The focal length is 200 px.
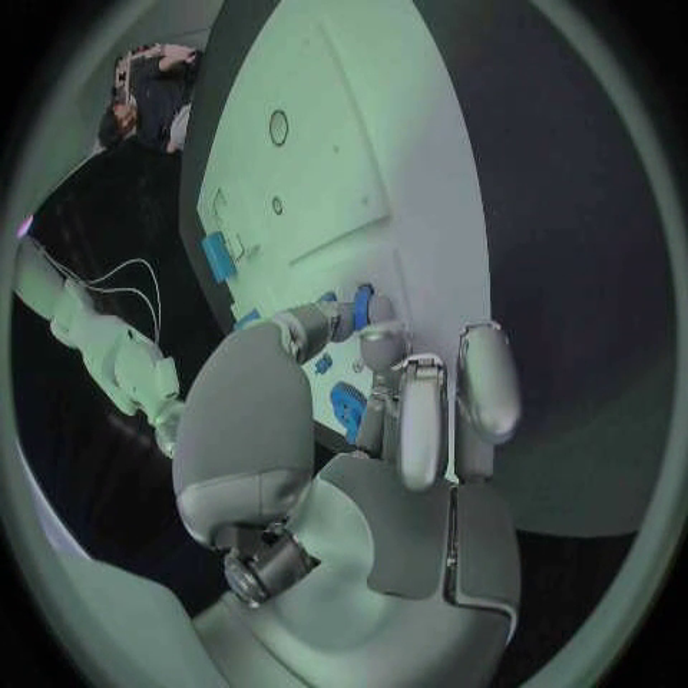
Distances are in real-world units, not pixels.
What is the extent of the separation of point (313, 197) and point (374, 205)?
4.6cm

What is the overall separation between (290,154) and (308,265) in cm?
7.4

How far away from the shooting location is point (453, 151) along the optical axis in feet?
0.213

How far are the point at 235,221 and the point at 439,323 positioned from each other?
0.210m

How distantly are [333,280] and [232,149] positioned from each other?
15.8cm

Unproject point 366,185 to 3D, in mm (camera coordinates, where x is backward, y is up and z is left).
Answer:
(-93, 70, -10)

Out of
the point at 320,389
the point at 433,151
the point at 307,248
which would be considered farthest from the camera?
the point at 320,389

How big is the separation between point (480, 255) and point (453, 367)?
2.53 inches

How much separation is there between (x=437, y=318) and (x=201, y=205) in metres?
0.371

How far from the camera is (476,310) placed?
0.314 ft

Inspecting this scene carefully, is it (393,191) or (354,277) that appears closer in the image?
(393,191)

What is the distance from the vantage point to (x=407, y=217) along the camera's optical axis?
95 millimetres

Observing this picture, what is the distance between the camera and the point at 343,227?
0.375 ft

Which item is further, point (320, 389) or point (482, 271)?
point (320, 389)

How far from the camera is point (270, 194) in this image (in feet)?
0.446

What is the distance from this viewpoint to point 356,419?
0.691 feet

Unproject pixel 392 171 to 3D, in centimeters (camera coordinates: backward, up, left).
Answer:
(-8.6, 7.4, -2.4)

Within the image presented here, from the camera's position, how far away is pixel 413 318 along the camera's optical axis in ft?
0.410

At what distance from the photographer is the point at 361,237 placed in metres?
0.118

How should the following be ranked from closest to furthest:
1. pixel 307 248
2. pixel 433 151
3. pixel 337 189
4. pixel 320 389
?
pixel 433 151
pixel 337 189
pixel 307 248
pixel 320 389

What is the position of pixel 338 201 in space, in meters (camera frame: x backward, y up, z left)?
(-0.106, 0.071, 0.006)

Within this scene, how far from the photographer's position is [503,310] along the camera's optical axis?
8.8 centimetres

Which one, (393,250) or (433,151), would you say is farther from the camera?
(393,250)
